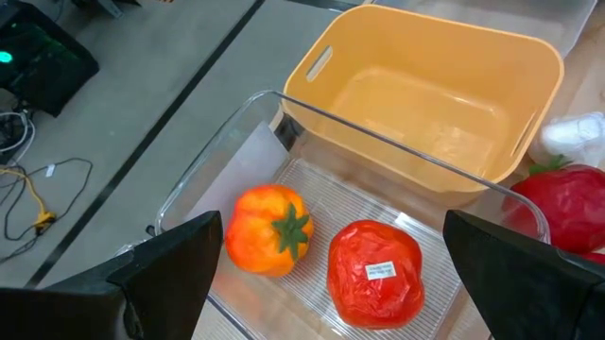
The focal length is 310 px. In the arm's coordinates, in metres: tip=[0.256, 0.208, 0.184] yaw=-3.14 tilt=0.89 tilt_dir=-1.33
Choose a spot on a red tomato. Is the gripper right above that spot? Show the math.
Red tomato: pixel (375, 272)
Spot straight below the gripper: (369, 282)
Gap right in the image ≈ 0.004 m
Gap up in the image ≈ 0.007 m
Image right, in the arm's axes = (cos(yaw), sin(yaw)) = (cos(-3.14), sin(-3.14)) = (-1.000, -0.002)
Image up, in the arm's axes = (-sin(yaw), cos(yaw)) = (0.002, -1.000)
Move = gap right * image right + gap up * image up = 0.004 * (-1.000, -0.002) + 0.007 * (0.002, -1.000) = (-0.004, -0.007) m
Target = tip + move = (0.256, 0.208) + (-0.004, -0.007) = (0.252, 0.201) m
Length of the move = sqrt((-0.004)^2 + (-0.007)^2) = 0.008 m
Lined up (within 0.02 m)? 0.008 < 0.02, so yes
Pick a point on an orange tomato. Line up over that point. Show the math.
Orange tomato: pixel (269, 228)
Spot straight below the gripper: (369, 282)
Gap right in the image ≈ -0.075 m
Gap up in the image ≈ 0.044 m
Image right, in the arm's axes = (cos(yaw), sin(yaw)) = (cos(-3.14), sin(-3.14)) = (-1.000, -0.002)
Image up, in the arm's axes = (-sin(yaw), cos(yaw)) = (0.002, -1.000)
Move = gap right * image right + gap up * image up = -0.075 * (-1.000, -0.002) + 0.044 * (0.002, -1.000) = (0.075, -0.044) m
Target = tip + move = (0.256, 0.208) + (0.075, -0.044) = (0.331, 0.164) m
Length of the move = sqrt(0.075^2 + (-0.044)^2) = 0.087 m
Lined up already (within 0.02 m)? 0.087 >= 0.02, so no
